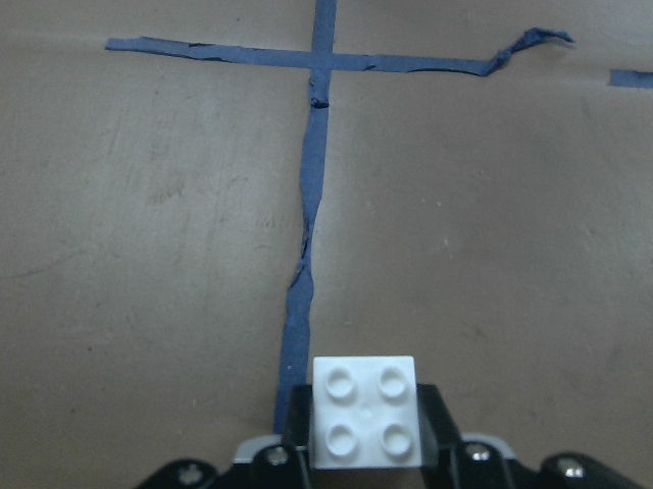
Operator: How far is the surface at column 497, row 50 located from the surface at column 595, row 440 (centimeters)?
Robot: 17.4 cm
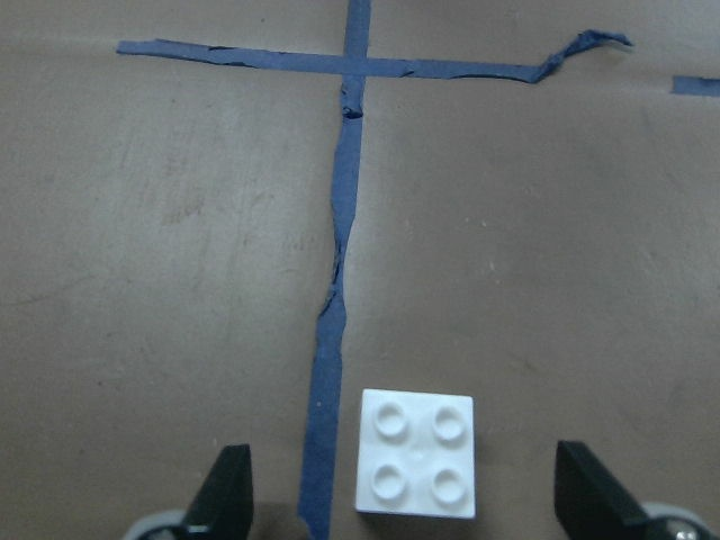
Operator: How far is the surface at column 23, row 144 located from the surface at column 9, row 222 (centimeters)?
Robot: 3.5 cm
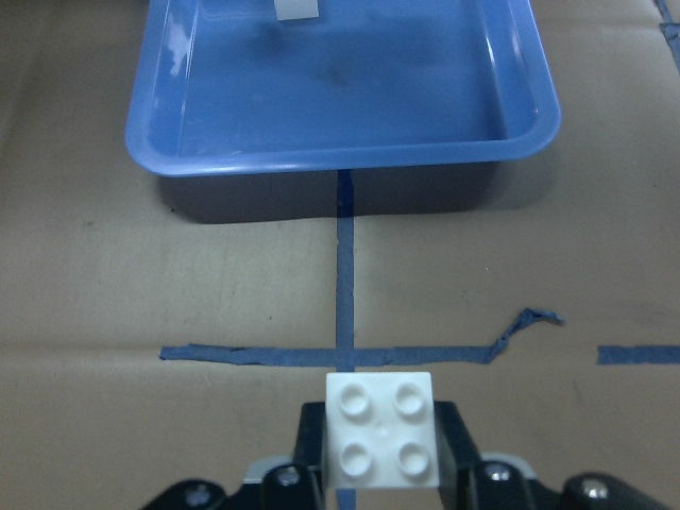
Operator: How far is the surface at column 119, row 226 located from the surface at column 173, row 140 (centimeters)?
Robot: 6.8 cm
